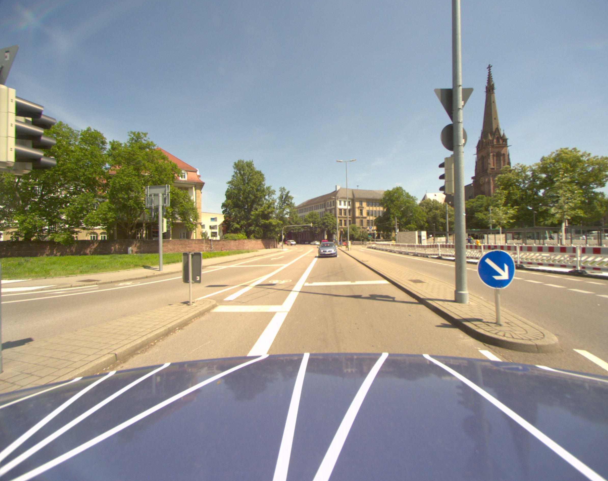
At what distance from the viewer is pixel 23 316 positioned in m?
6.09

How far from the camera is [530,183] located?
51896mm

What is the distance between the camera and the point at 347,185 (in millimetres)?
31354

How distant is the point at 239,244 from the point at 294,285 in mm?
39952

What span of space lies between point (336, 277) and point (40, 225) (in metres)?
40.8

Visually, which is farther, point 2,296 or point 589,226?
point 589,226

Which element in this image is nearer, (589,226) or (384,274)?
(384,274)

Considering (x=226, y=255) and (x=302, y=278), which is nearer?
(x=302, y=278)

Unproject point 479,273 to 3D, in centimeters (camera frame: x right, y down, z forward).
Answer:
(268, 50, 349)

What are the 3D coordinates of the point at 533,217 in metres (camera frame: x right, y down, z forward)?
(54.04, -5.46, 53.59)

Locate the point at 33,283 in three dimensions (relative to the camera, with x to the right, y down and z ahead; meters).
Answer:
(-12.13, 1.94, 10.65)

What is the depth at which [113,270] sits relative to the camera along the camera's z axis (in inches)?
549

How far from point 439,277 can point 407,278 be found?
1825 millimetres

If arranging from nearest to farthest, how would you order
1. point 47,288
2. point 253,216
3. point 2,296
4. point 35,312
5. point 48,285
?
point 35,312 → point 2,296 → point 47,288 → point 48,285 → point 253,216

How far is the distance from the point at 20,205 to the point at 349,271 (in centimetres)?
4680

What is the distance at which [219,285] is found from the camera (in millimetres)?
9642

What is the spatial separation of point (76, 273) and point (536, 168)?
79.5m

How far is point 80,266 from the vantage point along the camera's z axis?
15871 mm

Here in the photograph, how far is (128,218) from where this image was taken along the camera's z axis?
3792 centimetres

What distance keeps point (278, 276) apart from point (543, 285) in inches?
389

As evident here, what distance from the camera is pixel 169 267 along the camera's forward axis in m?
16.9

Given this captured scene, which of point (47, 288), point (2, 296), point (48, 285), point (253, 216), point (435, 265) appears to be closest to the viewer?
point (2, 296)

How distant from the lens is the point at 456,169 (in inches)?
187
